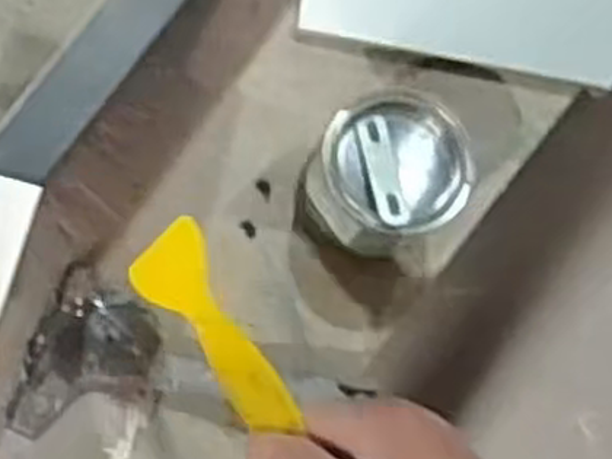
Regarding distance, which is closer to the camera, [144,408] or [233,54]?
[144,408]

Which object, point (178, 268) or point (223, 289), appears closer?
point (178, 268)

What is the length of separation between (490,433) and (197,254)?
45.36 inches

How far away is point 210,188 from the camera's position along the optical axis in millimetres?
647

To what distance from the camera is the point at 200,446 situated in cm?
60.9

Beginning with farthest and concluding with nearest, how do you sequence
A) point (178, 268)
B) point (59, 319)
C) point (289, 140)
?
point (289, 140)
point (59, 319)
point (178, 268)

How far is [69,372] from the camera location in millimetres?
596

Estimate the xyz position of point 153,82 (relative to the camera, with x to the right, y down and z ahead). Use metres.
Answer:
(-0.096, -0.093, 0.657)

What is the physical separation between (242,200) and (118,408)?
0.147 metres

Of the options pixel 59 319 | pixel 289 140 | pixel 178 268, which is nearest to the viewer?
pixel 178 268

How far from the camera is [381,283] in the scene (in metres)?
0.656

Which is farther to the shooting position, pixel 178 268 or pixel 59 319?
pixel 59 319

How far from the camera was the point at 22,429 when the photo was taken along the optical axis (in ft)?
1.944

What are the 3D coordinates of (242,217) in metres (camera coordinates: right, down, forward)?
(-0.039, -0.007, 0.649)

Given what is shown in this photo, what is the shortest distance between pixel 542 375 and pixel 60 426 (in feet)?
3.530

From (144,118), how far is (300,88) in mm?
100

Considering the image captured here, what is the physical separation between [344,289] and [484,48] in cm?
19.0

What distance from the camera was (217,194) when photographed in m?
0.648

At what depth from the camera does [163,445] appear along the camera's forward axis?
608mm

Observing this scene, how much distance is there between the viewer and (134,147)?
0.644 meters

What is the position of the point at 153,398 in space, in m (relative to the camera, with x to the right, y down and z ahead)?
(-0.088, 0.098, 0.609)

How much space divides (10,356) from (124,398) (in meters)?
0.071

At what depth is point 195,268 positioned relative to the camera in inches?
20.20
